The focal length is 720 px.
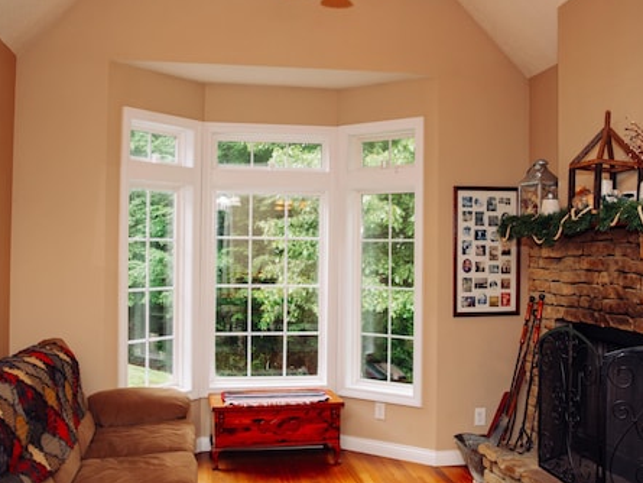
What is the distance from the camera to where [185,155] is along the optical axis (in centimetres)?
536

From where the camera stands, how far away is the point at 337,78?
205 inches

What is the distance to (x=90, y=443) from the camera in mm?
3998

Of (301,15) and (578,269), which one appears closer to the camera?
(578,269)

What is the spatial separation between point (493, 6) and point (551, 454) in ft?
9.48

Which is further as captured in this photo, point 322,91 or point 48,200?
point 322,91

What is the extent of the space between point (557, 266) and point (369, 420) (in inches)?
78.7

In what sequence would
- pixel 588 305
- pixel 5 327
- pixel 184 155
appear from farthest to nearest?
pixel 184 155
pixel 5 327
pixel 588 305

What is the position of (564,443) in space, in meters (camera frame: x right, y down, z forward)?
(1.24, 1.03, 3.58)

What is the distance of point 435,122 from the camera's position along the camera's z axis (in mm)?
5046

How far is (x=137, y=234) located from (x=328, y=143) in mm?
1572

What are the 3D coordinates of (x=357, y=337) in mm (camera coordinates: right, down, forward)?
(277, 734, 5466)

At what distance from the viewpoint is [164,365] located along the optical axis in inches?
207

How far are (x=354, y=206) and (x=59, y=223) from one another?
208cm

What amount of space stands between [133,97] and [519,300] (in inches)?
119

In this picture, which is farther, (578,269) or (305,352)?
(305,352)

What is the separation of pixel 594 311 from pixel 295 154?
2.72 meters

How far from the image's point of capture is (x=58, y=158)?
4.72 meters

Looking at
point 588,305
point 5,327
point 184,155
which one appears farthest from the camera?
point 184,155

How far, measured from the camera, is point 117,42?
480 centimetres

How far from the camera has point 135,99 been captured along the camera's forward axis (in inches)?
195

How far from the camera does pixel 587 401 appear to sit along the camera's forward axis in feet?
10.9

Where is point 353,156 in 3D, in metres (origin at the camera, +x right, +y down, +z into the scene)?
(0.24, -0.64, 5.50)
